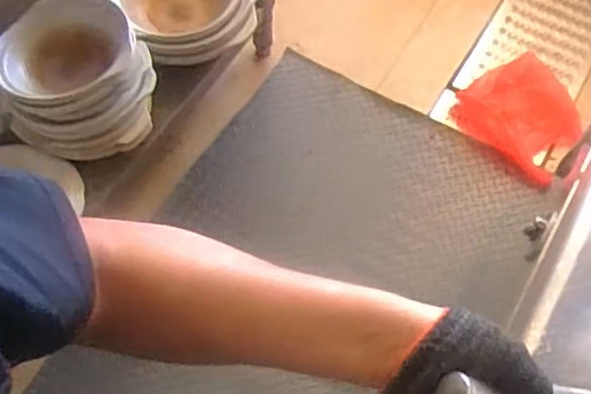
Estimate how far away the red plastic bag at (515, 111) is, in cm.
168.9
